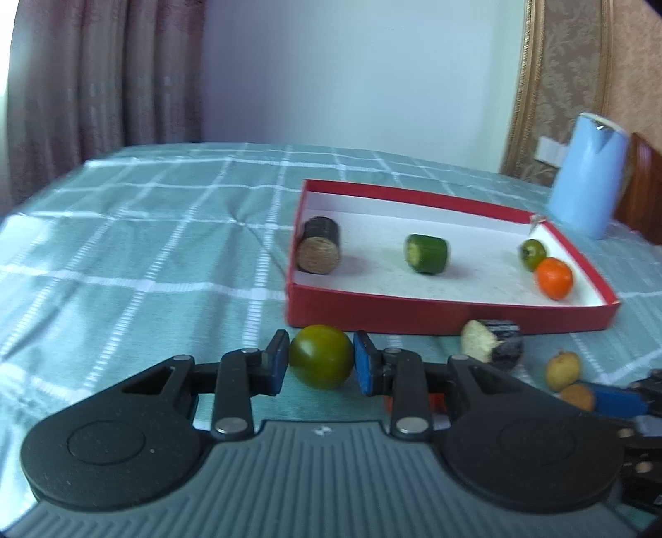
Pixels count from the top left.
farther from camera (the spot at x=543, y=128 vs the spot at x=266, y=285) = the spot at x=543, y=128
the spot at x=277, y=354 depth estimate = 11.1 centimetres
the spot at x=416, y=290 range from camera = 23.3 centimetres
the spot at x=387, y=144 → the spot at x=266, y=285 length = 102.0 centimetres
